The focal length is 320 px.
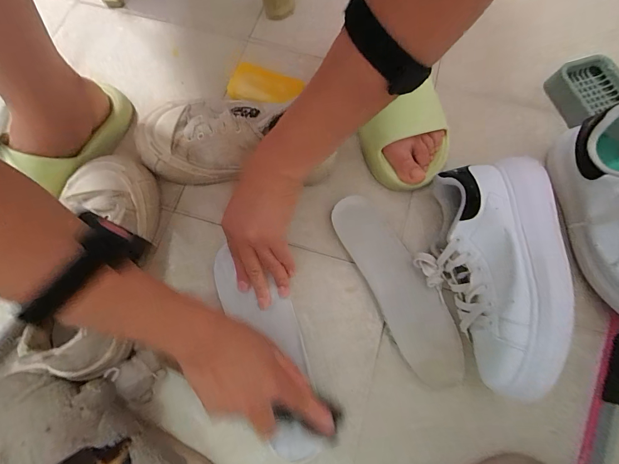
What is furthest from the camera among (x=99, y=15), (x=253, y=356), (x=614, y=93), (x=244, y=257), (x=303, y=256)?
(x=99, y=15)

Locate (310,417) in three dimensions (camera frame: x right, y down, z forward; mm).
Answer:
(1, 189, 328)

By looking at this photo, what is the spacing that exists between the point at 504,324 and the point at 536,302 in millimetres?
36

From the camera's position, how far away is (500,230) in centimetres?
33.6

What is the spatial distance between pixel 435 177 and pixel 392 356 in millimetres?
227

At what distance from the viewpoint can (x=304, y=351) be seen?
1.231ft

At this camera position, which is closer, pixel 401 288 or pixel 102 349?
pixel 102 349

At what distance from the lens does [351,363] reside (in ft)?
1.24

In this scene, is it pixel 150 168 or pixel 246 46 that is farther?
pixel 246 46

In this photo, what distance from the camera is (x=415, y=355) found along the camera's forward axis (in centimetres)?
37.3

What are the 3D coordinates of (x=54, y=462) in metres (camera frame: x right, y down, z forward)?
(-0.204, 0.185, 0.259)

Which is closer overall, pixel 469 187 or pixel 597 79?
pixel 469 187

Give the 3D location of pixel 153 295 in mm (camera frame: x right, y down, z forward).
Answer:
(-123, 50, 254)

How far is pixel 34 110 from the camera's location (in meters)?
0.35

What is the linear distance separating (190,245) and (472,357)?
14.36 inches

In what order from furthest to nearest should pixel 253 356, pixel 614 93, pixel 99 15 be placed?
pixel 99 15
pixel 614 93
pixel 253 356

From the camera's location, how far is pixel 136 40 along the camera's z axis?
513 millimetres

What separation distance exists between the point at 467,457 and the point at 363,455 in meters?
0.11

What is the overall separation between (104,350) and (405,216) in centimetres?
37.7

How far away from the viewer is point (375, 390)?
14.65 inches

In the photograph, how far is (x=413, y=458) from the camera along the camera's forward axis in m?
0.35

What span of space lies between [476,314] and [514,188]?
0.471 ft

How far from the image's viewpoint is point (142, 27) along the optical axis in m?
0.52
